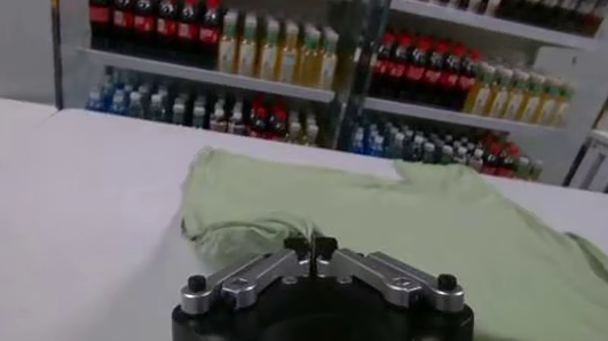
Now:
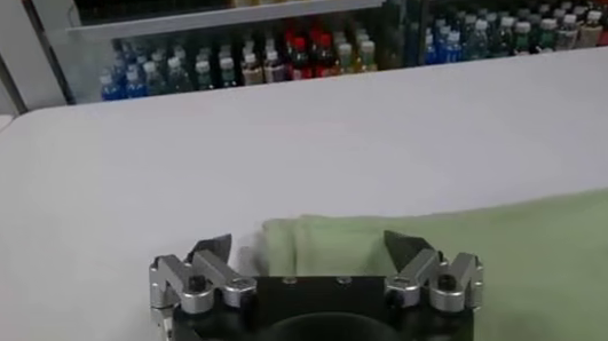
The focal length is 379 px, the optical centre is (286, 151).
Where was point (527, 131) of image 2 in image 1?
[364, 197]
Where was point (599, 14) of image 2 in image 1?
[481, 152]
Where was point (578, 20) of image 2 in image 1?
[468, 152]
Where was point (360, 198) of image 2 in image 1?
[264, 205]
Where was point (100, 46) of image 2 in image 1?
[95, 67]
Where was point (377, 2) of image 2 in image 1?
[326, 99]
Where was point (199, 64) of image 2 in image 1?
[176, 105]
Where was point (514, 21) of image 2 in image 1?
[424, 140]
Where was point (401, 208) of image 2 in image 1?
[283, 214]
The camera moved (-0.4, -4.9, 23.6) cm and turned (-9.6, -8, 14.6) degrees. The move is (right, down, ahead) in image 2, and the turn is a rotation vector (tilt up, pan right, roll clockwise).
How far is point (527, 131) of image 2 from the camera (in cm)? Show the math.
Same point in image 1: (364, 197)
Lens distortion: small
Corrected for the turn = (364, 197) rotated by (9.6, 8, -14.6) degrees = (422, 106)
Shift in x = 422 − 527 = -105 px
Pixels from centre = 422 − 286 = 136 px
Depth = (focal length × move right − pixels from centre × move ahead) ÷ shift = (379 × (-0.4) − 136 × 23.6) ÷ (-105) = (-151.6 − 3209.6) ÷ (-105) = -3361.2 ÷ (-105) = 32.0 cm
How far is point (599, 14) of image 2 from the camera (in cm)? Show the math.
Same point in image 1: (481, 152)
Lens distortion: small
Corrected for the turn = (481, 152) rotated by (9.6, 8, -14.6) degrees = (544, 23)
Shift in x = 544 − 599 = -55 px
Pixels from centre = 544 − 286 = 258 px
Depth = (focal length × move right − pixels from centre × move ahead) ÷ shift = (379 × (-0.4) − 258 × 23.6) ÷ (-55) = (-151.6 − 6088.8) ÷ (-55) = -6240.4 ÷ (-55) = 113.5 cm
